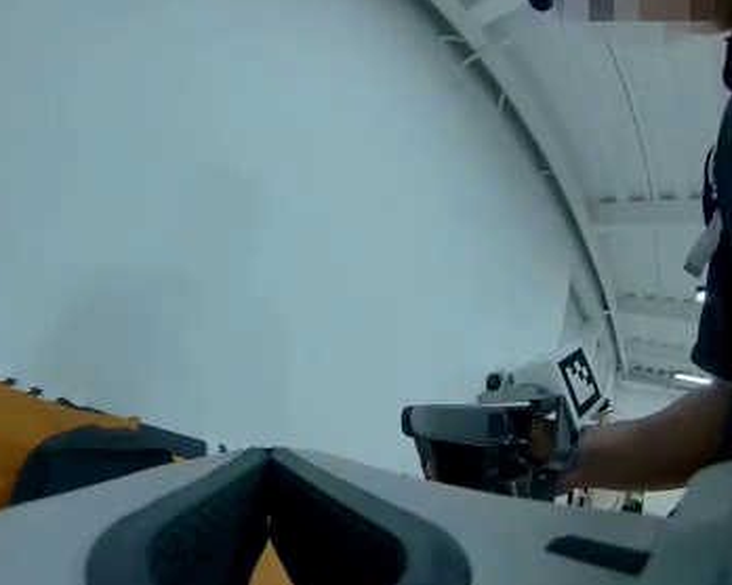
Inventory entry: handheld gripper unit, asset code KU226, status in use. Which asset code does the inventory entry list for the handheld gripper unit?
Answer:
The asset code listed is KU226.
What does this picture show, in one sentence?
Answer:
A wide-angle view past a gripper's dark fingertips shows a large pale wall, a white ceiling, and a person at the right whose hand is in a grey and black handheld device.
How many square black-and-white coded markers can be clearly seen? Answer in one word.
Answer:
One
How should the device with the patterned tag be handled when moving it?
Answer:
Hold it firmly by its body or grip, and avoid covering or scratching the tag.
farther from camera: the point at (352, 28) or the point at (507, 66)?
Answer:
The farther one is the point at (507, 66).
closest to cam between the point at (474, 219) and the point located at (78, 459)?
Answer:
It looks like the point located at (78, 459) is nearer.
